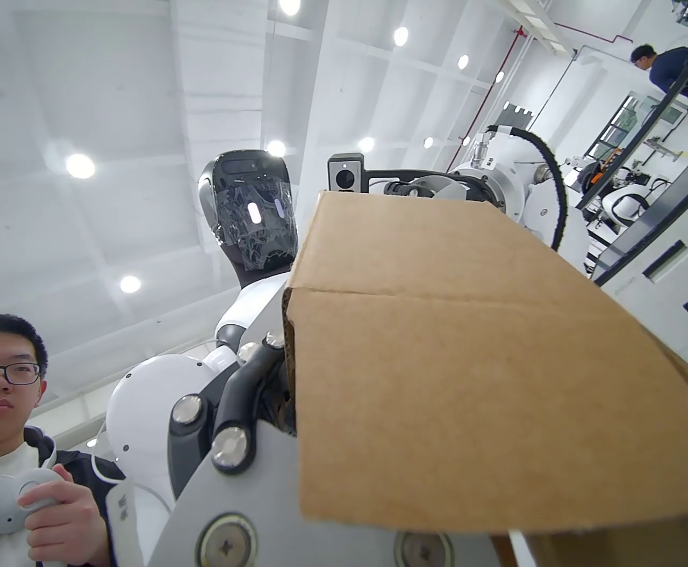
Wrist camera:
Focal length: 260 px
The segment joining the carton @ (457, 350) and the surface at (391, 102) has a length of 17.8 ft.
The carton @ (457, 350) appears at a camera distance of 0.2 ft.
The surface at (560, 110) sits 15.1 ft from the camera.
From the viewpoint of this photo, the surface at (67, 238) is 10.4 ft away.
